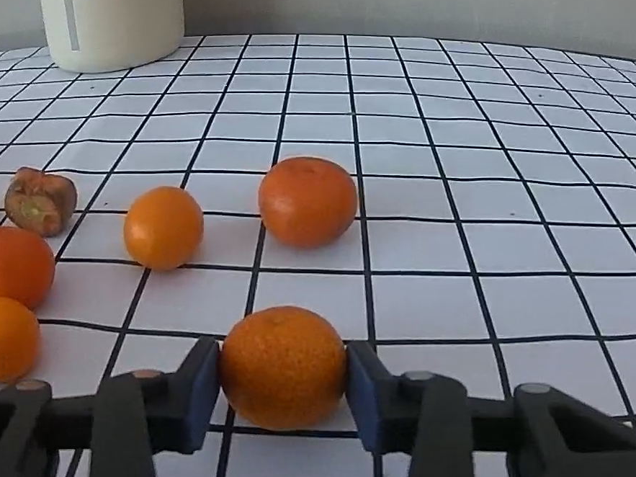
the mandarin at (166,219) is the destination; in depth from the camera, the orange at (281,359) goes farther
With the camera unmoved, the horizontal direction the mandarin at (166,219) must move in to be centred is right.
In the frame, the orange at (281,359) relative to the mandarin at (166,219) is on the right.
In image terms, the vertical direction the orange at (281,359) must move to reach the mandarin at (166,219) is up.
